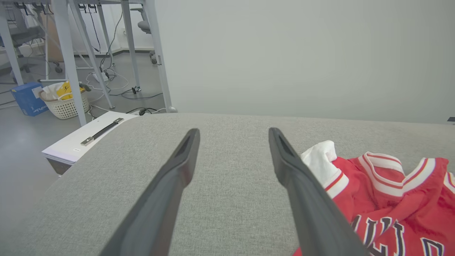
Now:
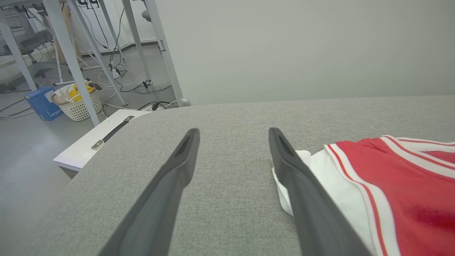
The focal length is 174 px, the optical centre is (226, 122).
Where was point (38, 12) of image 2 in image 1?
[34, 9]
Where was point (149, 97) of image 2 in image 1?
[136, 103]
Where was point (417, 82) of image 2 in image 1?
[363, 110]
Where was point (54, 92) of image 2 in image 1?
[42, 89]
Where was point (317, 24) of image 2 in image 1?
[286, 58]
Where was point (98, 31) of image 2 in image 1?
[92, 34]
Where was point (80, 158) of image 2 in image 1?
[70, 151]
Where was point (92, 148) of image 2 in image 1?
[82, 143]
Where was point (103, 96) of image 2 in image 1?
[91, 98]
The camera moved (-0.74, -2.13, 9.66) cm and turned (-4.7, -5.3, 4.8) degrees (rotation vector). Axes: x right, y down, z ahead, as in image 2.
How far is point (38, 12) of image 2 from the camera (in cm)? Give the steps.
In image 1: (34, 9)
Lens distortion: too large to triangulate
Depth ≈ 156.1 cm
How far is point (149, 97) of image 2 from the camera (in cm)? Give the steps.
In image 1: (136, 103)
Lens distortion: small
Corrected for the turn = (136, 103) rotated by (4.7, 5.3, -4.8) degrees = (153, 96)
Shift in x = 153 - 149 = 4 px, too small to triangulate
Depth ≈ 129.1 cm
